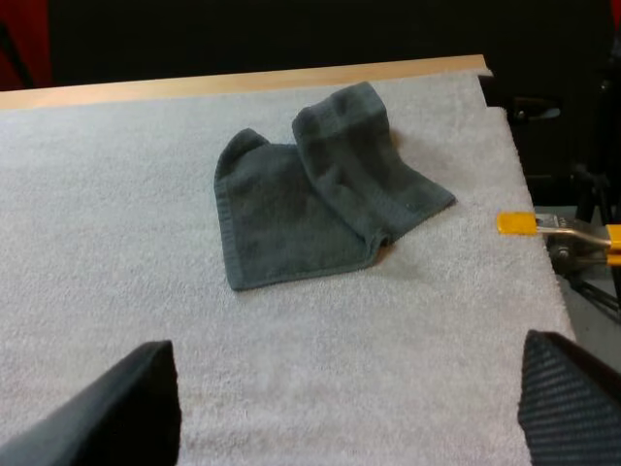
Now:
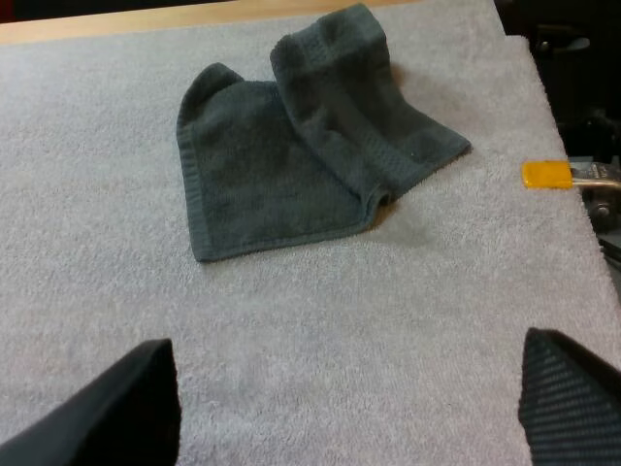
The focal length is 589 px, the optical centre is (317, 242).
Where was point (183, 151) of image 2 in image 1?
[220, 200]
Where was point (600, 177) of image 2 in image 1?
[559, 226]
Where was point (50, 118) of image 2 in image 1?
[104, 171]
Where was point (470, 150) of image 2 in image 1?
[454, 203]
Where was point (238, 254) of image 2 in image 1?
[265, 285]
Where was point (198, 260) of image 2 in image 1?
[233, 289]
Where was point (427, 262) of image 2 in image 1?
[418, 292]
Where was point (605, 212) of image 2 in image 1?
[565, 254]
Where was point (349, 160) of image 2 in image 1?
[356, 210]
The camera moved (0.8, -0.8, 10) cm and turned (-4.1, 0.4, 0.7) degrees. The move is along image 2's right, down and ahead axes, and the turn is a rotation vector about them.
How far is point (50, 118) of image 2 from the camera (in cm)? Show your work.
Match in image 1: (104, 171)
Lens distortion: small
Corrected for the turn = (104, 171) rotated by (4.1, -0.4, -0.7) degrees = (96, 130)
Shift in x = 96 - 50 = 46 px
Pixels from centre = 96 - 317 = -221 px
Depth = (focal length × move right - pixels from centre × move ahead) / shift = (589 × 0.8 - (-221) × 10) / 46 = (471.2 - (-2210)) / 46 = 2681.2 / 46 = 58.3 cm
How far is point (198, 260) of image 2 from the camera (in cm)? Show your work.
Match in image 1: (233, 289)
Lens distortion: small
Corrected for the turn = (233, 289) rotated by (4.1, -0.4, -0.7) degrees = (229, 248)
Shift in x = 229 - 198 = 31 px
Pixels from centre = 229 - 317 = -88 px
Depth = (focal length × move right - pixels from centre × move ahead) / shift = (589 × 0.8 - (-88) × 10) / 31 = (471.2 - (-880)) / 31 = 1351.2 / 31 = 43.6 cm
